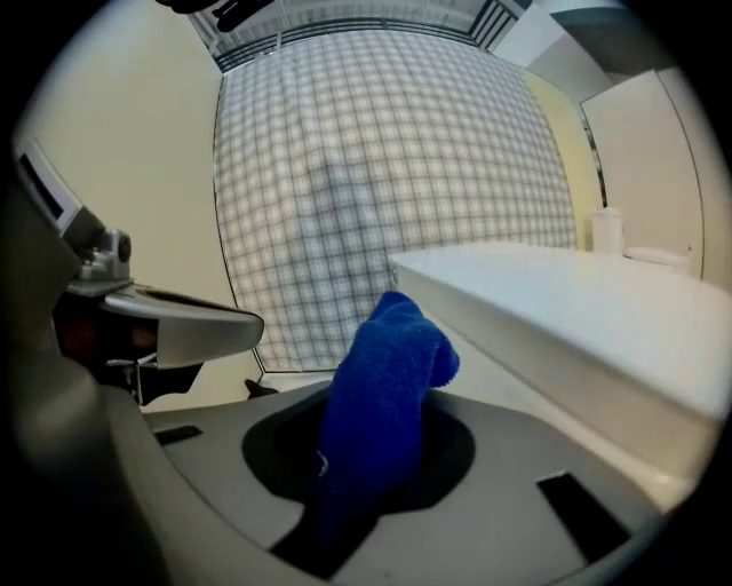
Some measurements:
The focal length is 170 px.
Question: the depth at the spot at pixel column 332, row 134?
Answer: approximately 478 millimeters

Question: what's the real distance the spot at pixel column 332, row 134 to the spot at pixel column 405, row 358
Answer: approximately 728 millimeters

Question: If I'm looking through this camera, how far away is the spot at pixel column 405, row 358?
Answer: approximately 75 millimeters

Question: depth of the spot at pixel column 223, row 218
Answer: approximately 563 millimeters

Question: 400 millimeters — is the spot at pixel column 458, row 224 closer than that to the camera?
Answer: no

